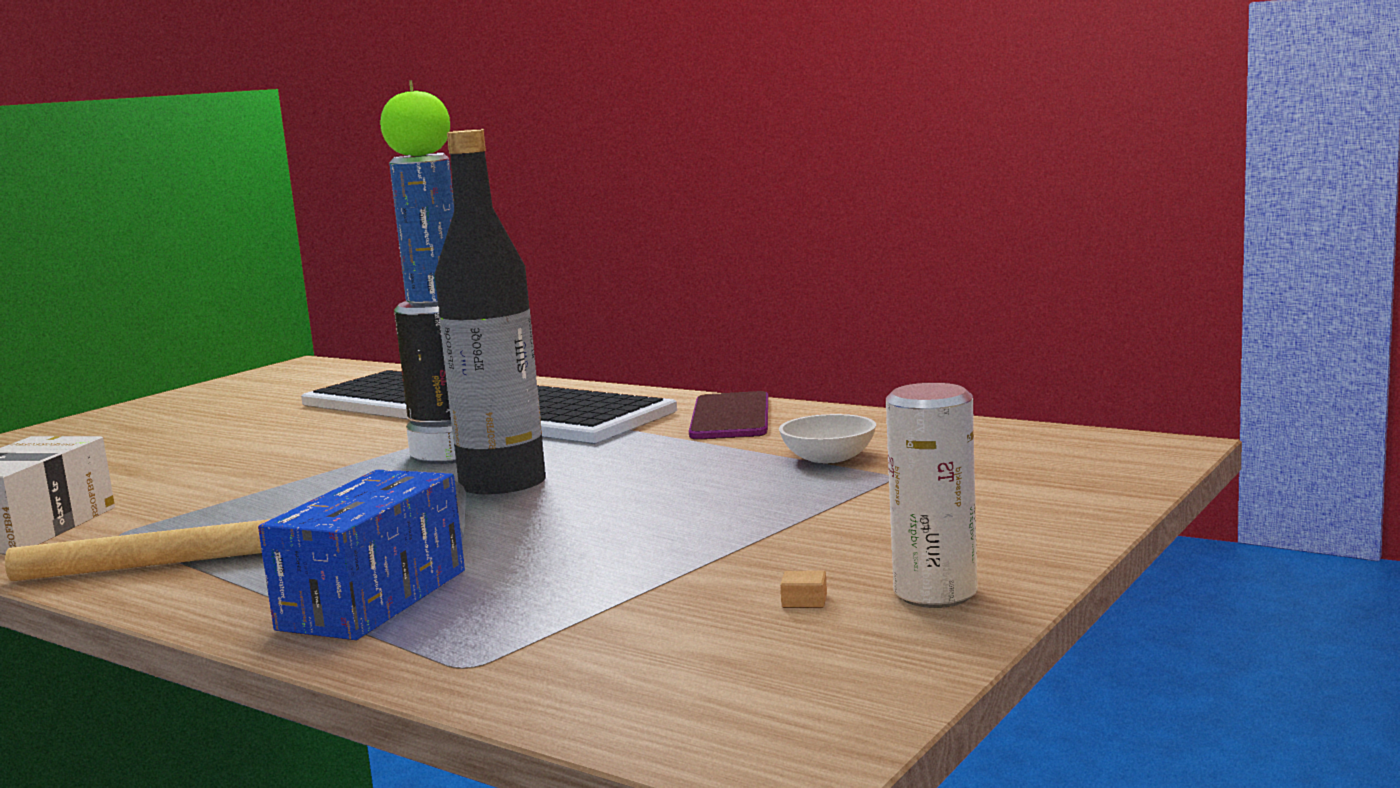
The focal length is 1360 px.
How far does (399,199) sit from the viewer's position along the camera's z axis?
1223 millimetres

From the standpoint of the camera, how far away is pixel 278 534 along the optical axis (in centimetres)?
86.7

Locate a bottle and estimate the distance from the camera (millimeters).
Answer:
(487, 336), 1124 millimeters

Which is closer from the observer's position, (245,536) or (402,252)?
(245,536)

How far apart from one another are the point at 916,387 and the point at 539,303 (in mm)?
3249

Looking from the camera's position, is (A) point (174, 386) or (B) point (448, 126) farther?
(A) point (174, 386)

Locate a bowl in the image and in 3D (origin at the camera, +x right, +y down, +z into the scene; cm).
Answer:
[828,429], at (11.5, 3.2, 122.3)

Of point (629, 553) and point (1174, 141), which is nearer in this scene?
point (629, 553)

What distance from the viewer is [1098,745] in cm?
225.2

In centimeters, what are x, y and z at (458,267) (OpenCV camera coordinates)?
(-19.8, -10.3, 111.6)

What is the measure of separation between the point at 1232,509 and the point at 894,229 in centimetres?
102.8

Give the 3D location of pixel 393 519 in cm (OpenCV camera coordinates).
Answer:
(-20.1, 8.2, 89.4)

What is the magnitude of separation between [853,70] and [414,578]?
2651 mm

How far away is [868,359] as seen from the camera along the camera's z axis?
3.501 meters

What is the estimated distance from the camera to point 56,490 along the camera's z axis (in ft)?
3.702

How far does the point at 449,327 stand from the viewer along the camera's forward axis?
113.2 centimetres

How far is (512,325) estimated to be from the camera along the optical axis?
1.133 metres

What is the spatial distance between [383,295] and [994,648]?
3799 millimetres

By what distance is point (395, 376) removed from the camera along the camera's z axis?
1.584 meters
